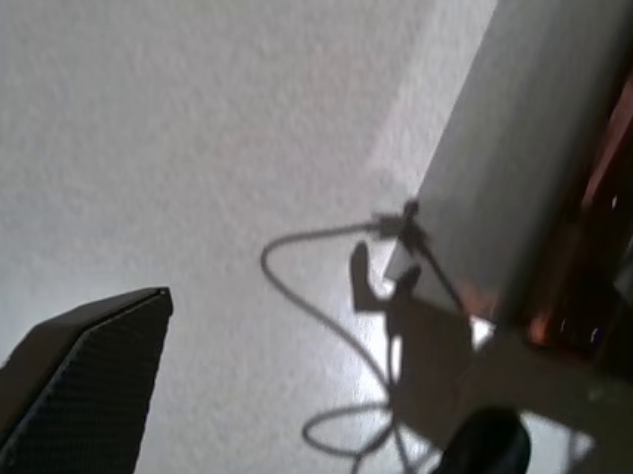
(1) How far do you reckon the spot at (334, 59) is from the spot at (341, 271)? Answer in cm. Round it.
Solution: 20
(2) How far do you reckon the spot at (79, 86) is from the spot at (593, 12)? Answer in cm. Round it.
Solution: 51
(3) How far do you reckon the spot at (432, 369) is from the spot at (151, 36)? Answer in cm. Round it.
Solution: 42
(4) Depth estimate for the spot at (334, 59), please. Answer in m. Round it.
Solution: 0.54
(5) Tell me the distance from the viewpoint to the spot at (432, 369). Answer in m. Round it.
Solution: 0.51
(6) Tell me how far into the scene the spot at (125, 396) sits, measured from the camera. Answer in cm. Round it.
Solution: 10
